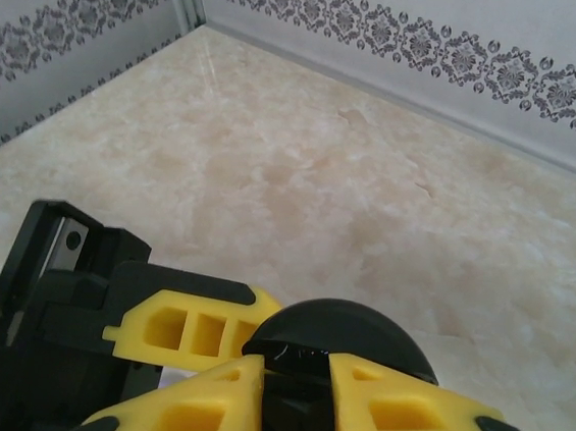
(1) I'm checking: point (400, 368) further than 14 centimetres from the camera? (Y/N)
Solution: N
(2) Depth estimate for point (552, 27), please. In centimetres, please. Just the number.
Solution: 41.4
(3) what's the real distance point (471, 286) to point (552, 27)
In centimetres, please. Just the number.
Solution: 28.5
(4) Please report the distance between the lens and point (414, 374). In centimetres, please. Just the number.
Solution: 8.7
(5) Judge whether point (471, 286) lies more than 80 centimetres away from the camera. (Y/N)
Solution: N
